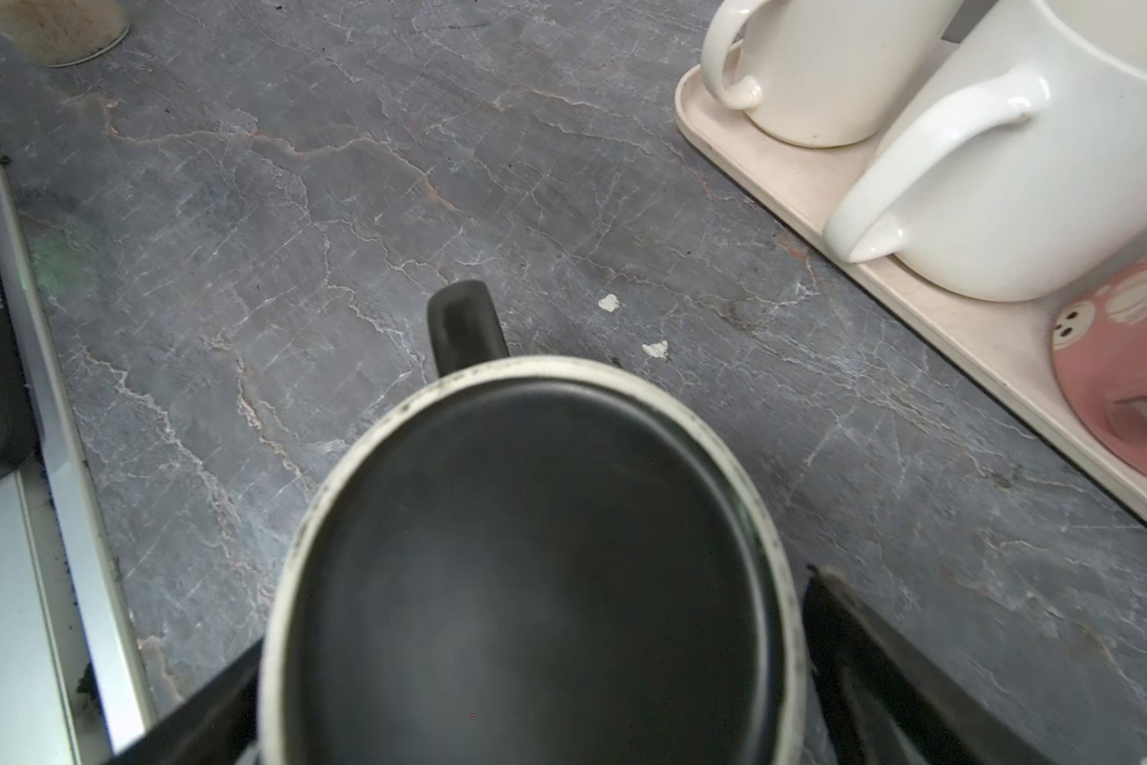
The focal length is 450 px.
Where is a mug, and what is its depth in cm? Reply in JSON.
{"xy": [847, 28], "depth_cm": 18.3}
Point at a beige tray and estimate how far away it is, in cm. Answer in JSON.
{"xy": [993, 339], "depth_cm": 18.9}
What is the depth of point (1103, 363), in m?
0.160
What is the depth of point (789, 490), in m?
0.167
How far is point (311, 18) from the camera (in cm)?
30.3
